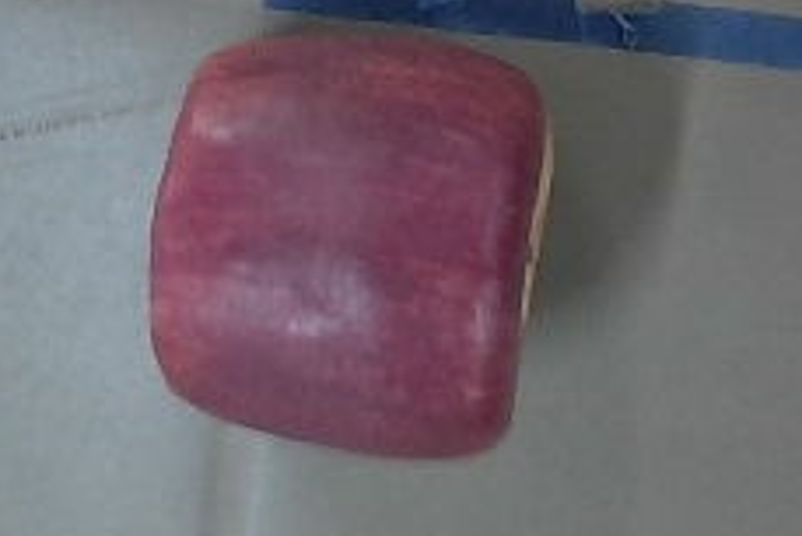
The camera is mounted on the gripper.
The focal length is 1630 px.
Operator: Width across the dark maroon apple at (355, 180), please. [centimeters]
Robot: ~6.2 cm
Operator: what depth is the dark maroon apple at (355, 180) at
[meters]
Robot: ~0.265 m
